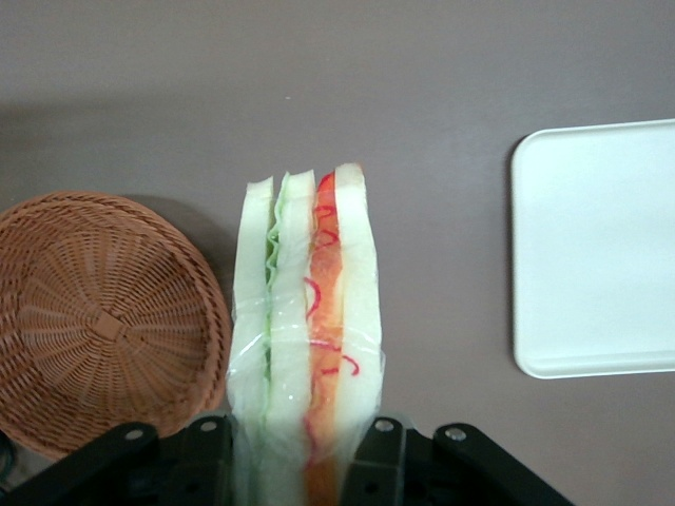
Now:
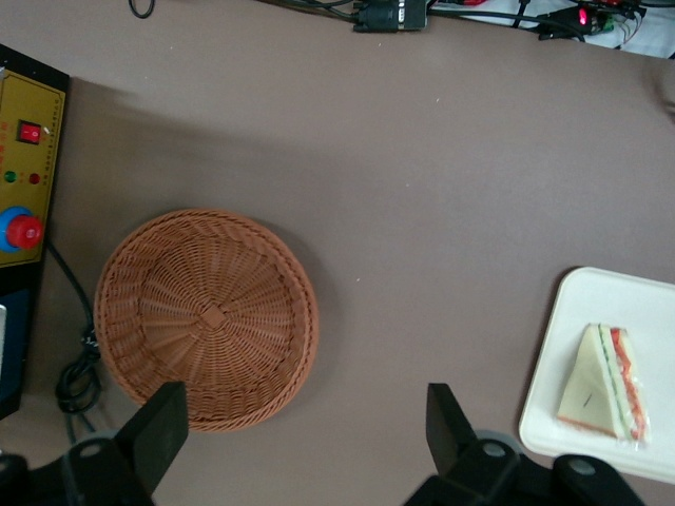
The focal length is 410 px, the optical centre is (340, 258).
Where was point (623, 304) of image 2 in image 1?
[598, 165]
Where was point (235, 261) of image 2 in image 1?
[112, 252]
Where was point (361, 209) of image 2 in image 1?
[242, 144]
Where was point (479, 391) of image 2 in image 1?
[454, 325]
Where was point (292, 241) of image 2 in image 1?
[175, 209]
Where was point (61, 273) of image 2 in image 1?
out of view
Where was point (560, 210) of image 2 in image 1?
[485, 70]
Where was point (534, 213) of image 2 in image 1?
[453, 84]
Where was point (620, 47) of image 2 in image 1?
out of view
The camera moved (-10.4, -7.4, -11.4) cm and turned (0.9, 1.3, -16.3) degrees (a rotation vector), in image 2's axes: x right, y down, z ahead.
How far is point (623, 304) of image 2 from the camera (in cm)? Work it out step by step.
Match in image 1: (598, 165)
Lens distortion: small
Corrected for the turn = (598, 165) rotated by (-0.9, -1.3, 16.3) degrees = (599, 246)
Parallax in y = 246 − 304 = -58 px
Pixels from centre = 246 − 258 = -12 px
Depth = (focal length × move down − pixels from centre × move ahead) ÷ parallax = (410 × (-7.4) − (-12) × (-11.4)) ÷ (-58) = (-3034 − 136.8) ÷ (-58) = -3170.8 ÷ (-58) = 54.7 cm
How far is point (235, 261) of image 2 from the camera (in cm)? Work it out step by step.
Match in image 1: (112, 252)
Lens distortion: small
Corrected for the turn = (112, 252) rotated by (-0.9, -1.3, 16.3) degrees = (110, 193)
Parallax in x = 110 − 235 = -125 px
Pixels from centre = 110 − 340 = -230 px
Depth = (focal length × move right − pixels from centre × move ahead) ÷ parallax = (410 × (-10.4) − (-230) × (-11.4)) ÷ (-125) = (-4264 − 2622) ÷ (-125) = -6886 ÷ (-125) = 55.1 cm
